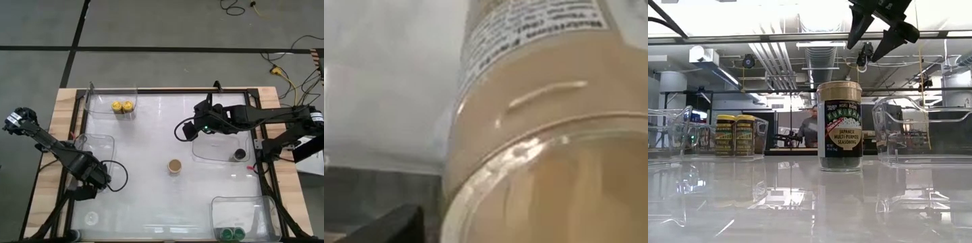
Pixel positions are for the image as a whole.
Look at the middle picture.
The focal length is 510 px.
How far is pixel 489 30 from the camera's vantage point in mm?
123

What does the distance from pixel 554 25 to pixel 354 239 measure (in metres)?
0.06

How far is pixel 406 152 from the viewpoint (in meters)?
0.23

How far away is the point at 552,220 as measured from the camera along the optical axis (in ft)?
0.32

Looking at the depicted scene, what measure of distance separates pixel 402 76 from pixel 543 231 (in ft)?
0.40

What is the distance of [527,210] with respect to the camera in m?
0.10

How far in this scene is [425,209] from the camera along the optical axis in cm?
23.1

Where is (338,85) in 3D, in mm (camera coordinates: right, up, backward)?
(-57, 14, -208)

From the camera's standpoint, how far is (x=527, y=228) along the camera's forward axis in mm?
98

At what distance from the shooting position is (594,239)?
3.95 inches

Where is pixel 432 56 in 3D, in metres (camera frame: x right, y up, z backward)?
(-0.020, 0.025, -0.200)

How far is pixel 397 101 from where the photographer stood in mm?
212

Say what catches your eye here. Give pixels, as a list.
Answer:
- tan-lidded jar (594, 188)

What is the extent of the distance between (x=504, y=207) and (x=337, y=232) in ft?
0.50
